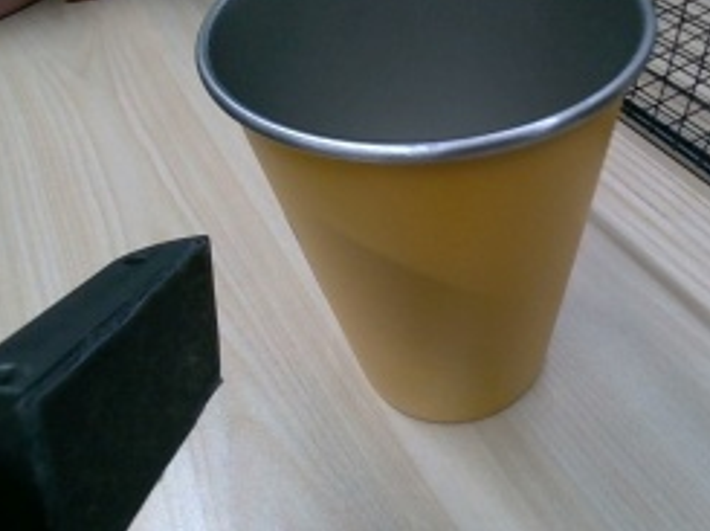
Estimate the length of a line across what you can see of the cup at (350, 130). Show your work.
Real size ≈ 7.5 cm
Edges: (205, 82), (587, 211)
Size in the image = √((587 − 205)² + (211 − 82)²) = 403 px
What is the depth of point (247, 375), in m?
0.194
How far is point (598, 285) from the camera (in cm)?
21.2
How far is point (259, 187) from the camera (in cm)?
25.3
